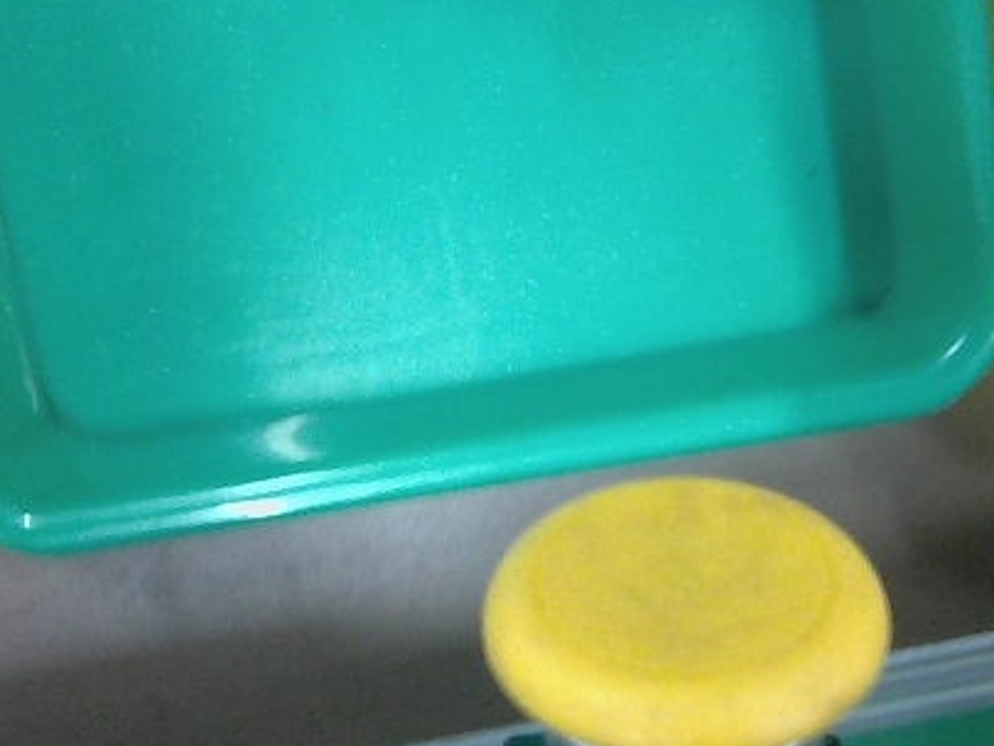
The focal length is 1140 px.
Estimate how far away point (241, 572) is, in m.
0.291
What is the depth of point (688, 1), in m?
0.260
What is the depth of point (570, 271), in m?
0.273
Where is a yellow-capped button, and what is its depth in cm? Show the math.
Pixel: (688, 624)
Endpoints: (504, 560), (872, 682)
Span in pixels = sqrt((872 - 504)**2 + (682 - 560)**2) = 388 px
Real span ~ 4.5 cm
Distance = focal length * real span / span in pixels = 1140 * 4.5 / 388 = 13.2 cm
